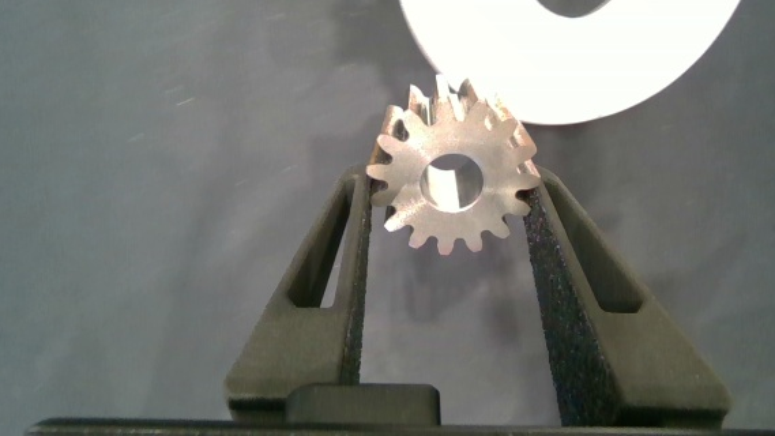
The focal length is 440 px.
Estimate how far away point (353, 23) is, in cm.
18.8
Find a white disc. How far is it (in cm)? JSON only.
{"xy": [572, 27], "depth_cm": 18.4}
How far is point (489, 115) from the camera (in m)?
0.103
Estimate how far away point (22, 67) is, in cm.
19.1
